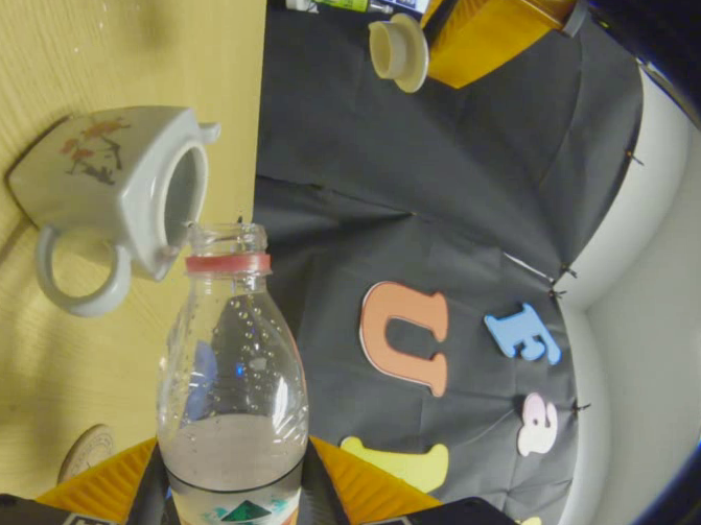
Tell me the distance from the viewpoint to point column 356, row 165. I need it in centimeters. Approximately 98 centimeters.
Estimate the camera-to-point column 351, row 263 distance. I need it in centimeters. Estimated at 86 centimeters.
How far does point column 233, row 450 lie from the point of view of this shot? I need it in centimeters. I'd estimate 9 centimeters.
